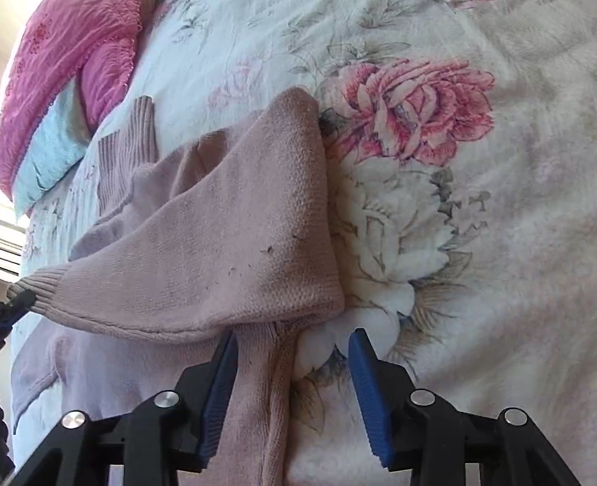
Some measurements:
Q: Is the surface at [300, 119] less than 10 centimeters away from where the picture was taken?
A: no
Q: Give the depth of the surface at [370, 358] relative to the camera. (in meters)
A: Somewhere near 0.100 meters.
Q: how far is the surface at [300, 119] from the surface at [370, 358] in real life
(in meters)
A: My estimate is 0.162 meters.
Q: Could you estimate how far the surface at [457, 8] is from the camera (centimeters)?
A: Approximately 21.1 centimeters.
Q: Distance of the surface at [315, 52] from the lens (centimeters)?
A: The camera is 25.3 centimeters from the surface at [315, 52].
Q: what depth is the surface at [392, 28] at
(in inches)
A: Approximately 9.2 inches.
